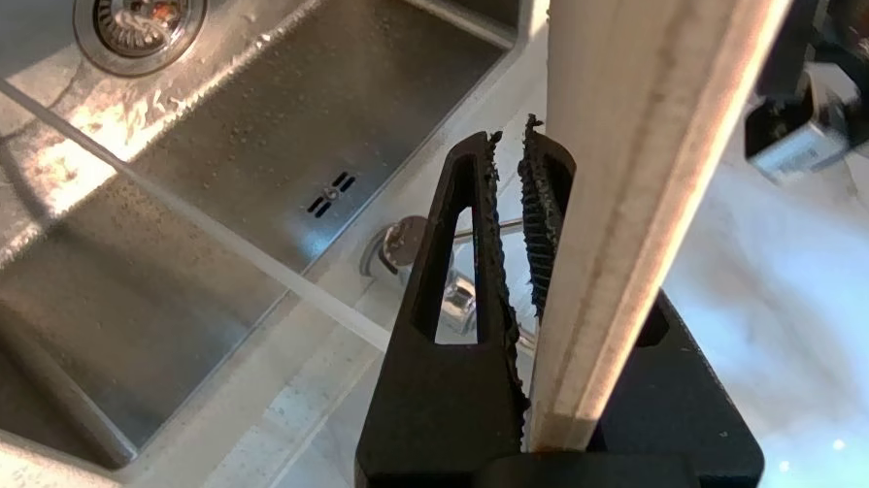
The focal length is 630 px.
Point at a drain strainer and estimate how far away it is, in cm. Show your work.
Pixel: (139, 7)
Endpoints: (74, 6), (205, 6)
Size in the image = 205 - 74 = 131 px
True size ≈ 10.9 cm
Depth = focal length · true size / size in the image = 630 · 10.9 / 131 = 52.4 cm
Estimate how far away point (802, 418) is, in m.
0.55
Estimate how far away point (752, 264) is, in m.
0.63
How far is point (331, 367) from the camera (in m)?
0.55
